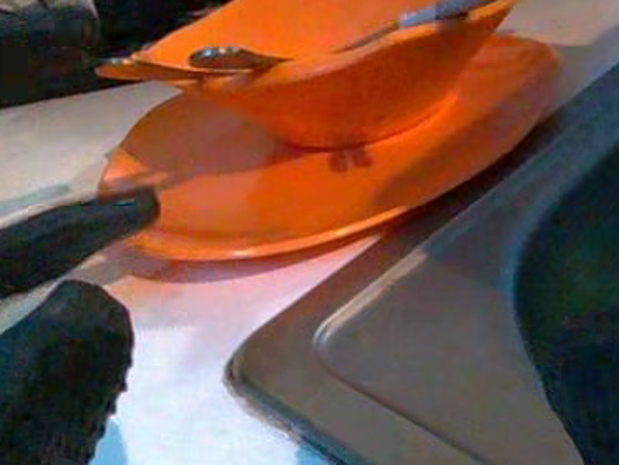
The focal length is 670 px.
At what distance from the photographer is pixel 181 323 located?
24.5cm

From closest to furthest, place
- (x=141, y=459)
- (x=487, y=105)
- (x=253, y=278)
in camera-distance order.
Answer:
(x=141, y=459) → (x=253, y=278) → (x=487, y=105)

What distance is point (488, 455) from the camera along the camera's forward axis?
15.8 cm

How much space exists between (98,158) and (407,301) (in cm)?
27.9

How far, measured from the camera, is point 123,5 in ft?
1.75

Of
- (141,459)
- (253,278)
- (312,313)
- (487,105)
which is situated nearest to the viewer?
(141,459)

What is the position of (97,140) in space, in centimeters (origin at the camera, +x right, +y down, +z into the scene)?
(-14.9, -6.4, 46.5)

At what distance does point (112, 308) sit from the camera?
0.10m

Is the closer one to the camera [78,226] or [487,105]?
[78,226]

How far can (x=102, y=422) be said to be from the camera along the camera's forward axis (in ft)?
0.30

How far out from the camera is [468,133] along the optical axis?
29.4 cm

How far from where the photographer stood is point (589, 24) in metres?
0.39

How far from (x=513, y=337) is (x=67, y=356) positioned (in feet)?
0.48

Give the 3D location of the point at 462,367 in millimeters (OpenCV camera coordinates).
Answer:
(43, 38, 187)

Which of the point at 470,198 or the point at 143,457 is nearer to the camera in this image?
the point at 143,457

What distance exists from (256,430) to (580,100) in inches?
8.51

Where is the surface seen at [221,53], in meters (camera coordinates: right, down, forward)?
(-0.030, -0.060, 0.230)

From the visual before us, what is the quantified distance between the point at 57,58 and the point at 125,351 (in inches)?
7.32

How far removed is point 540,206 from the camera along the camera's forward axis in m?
0.25

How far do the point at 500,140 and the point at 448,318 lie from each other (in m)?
0.09

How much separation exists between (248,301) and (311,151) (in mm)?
106

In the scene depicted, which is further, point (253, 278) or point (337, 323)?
point (253, 278)

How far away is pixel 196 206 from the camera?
309mm
